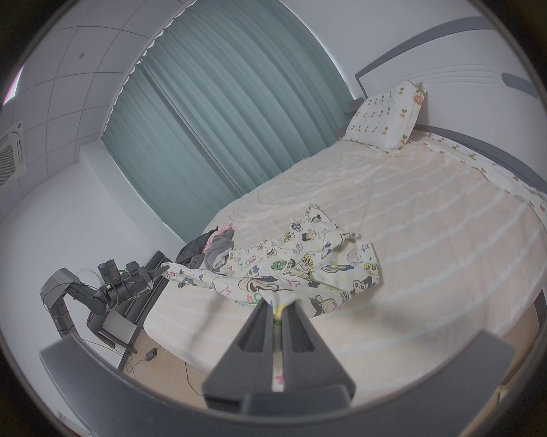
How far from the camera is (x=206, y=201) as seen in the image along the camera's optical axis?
6.614ft

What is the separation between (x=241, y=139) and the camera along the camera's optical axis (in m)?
1.52

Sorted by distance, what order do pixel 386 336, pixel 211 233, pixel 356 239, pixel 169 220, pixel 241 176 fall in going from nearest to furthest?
1. pixel 386 336
2. pixel 356 239
3. pixel 211 233
4. pixel 241 176
5. pixel 169 220

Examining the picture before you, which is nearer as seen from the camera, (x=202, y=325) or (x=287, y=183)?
(x=202, y=325)

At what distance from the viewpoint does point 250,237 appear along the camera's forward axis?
2.408 ft

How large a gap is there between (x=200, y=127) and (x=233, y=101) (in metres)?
0.49

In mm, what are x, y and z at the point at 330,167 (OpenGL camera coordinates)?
(336, 299, -805)

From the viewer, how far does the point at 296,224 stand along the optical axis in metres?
0.56

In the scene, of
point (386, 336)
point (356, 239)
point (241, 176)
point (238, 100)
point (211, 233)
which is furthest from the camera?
point (241, 176)

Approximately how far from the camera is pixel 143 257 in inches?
74.71

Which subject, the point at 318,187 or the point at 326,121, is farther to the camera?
the point at 326,121

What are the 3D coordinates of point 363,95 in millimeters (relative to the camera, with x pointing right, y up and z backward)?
(779, 1061, -904)

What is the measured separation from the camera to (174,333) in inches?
18.19

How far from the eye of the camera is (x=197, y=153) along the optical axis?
5.352 ft

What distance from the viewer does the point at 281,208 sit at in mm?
764

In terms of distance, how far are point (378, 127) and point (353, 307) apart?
0.84 m

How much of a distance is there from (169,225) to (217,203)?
122.1 cm

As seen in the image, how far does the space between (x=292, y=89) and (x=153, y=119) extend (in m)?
1.77

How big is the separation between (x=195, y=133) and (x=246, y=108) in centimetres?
68.2

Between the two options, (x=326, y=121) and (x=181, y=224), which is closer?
(x=326, y=121)

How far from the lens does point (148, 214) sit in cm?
211.0

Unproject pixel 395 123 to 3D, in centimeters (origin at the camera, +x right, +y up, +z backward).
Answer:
(56.4, 43.9, -48.1)

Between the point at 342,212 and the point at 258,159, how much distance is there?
4.595ft
